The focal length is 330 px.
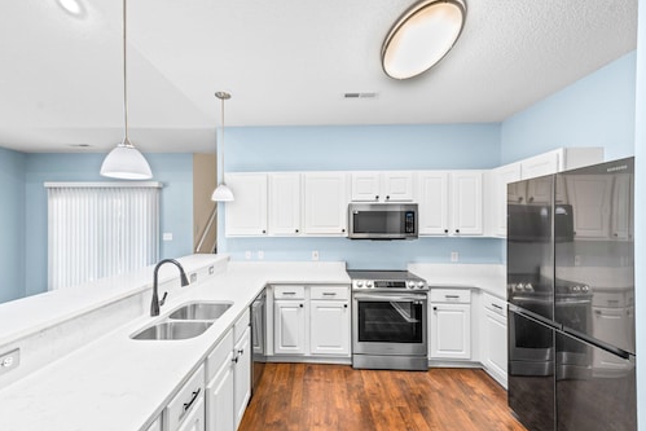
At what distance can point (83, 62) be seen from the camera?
2794 mm

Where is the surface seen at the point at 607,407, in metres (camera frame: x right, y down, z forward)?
(1.41, 0.96, 1.65)

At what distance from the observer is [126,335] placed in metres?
1.54

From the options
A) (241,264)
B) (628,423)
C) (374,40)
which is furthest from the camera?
(241,264)

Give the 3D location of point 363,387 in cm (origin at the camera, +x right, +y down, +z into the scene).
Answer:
(35, 153, 284)

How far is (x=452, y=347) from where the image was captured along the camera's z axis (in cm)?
326

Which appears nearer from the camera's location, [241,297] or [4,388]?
[4,388]

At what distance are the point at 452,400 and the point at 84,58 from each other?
422cm

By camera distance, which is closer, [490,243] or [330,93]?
[330,93]

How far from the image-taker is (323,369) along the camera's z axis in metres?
3.19

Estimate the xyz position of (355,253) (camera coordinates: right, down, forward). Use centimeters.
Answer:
(38, 46, 395)

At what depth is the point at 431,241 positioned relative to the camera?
396 centimetres

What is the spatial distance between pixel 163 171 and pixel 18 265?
2799mm

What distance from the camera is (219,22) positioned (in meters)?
1.98

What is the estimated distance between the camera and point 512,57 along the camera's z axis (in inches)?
97.6

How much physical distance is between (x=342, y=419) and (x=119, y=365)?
1732mm

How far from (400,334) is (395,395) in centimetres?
63

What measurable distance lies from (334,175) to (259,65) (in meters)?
1.49

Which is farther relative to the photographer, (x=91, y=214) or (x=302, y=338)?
(x=91, y=214)

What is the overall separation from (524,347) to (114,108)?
14.3 feet

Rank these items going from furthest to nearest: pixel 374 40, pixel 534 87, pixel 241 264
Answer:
pixel 241 264
pixel 534 87
pixel 374 40

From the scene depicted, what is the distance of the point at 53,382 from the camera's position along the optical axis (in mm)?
1058

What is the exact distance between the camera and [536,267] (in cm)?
220
